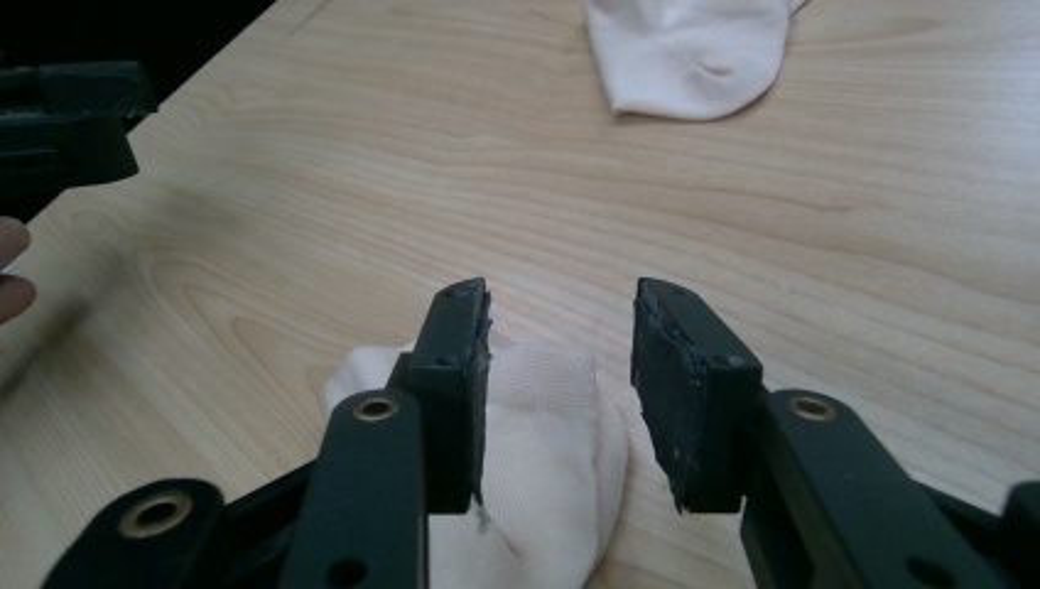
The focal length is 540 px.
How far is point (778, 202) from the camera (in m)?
0.175
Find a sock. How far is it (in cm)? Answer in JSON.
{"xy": [688, 52], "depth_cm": 21.8}
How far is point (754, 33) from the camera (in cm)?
21.2
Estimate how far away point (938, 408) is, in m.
0.128
